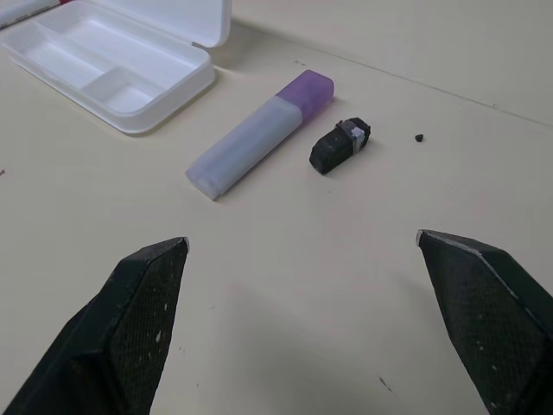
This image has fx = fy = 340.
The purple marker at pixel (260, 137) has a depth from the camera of 20.3 centimetres.
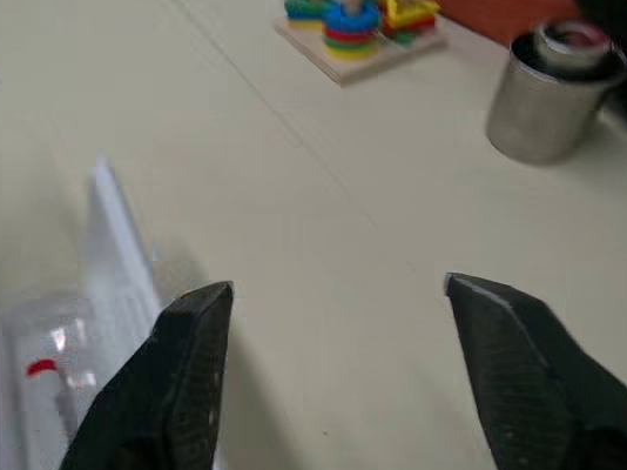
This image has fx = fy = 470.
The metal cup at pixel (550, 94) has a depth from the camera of 31.6 centimetres.
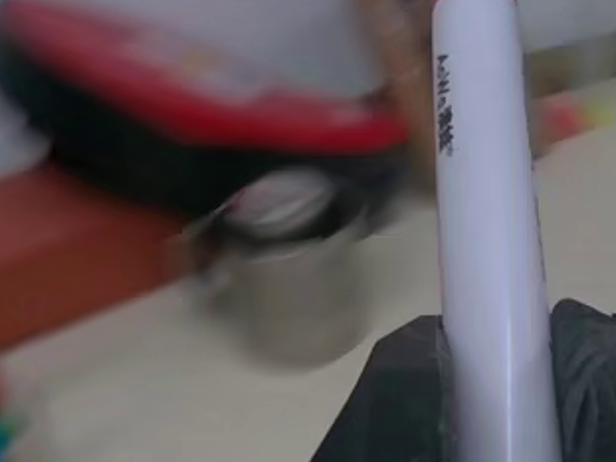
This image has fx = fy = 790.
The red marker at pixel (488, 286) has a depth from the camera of 9.3 centimetres.
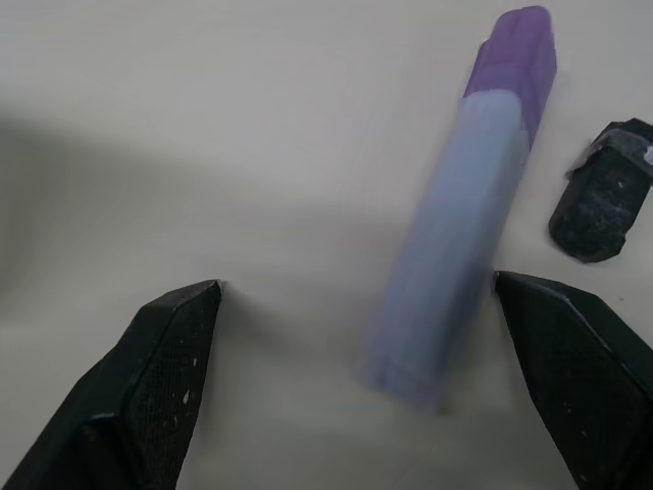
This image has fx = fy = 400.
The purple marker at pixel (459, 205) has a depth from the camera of 9.1 centimetres.
